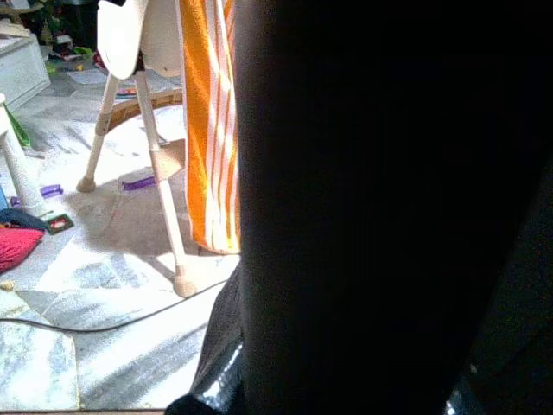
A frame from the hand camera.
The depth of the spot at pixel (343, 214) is 6 centimeters.
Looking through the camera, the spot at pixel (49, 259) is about 100 centimeters away.
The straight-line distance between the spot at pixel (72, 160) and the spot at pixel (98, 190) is 26 centimeters.
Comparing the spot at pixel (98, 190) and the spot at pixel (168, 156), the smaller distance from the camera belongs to the spot at pixel (168, 156).
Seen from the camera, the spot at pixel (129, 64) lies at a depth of 83 centimeters.
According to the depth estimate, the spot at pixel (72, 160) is 141 centimeters from the camera.
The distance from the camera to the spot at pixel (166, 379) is 78 centimeters.
